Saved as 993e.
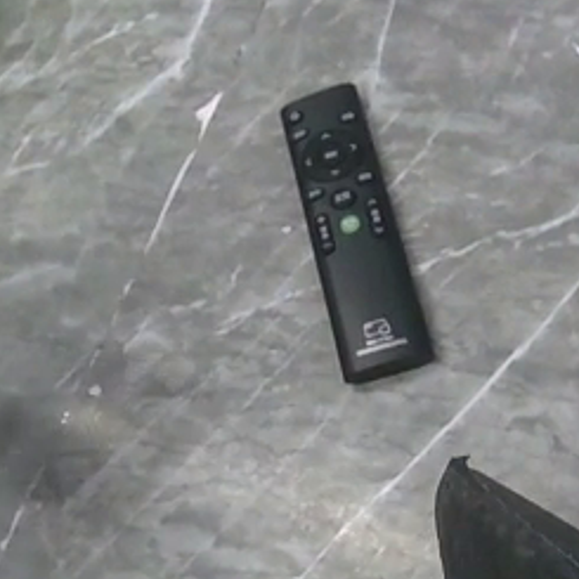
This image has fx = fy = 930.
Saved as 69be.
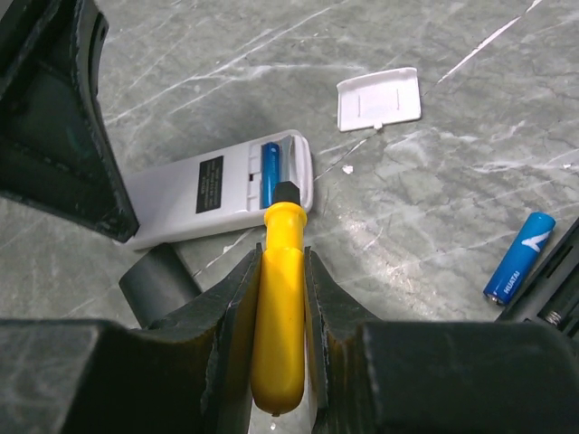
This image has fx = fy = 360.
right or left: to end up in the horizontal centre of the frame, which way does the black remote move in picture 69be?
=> Left.
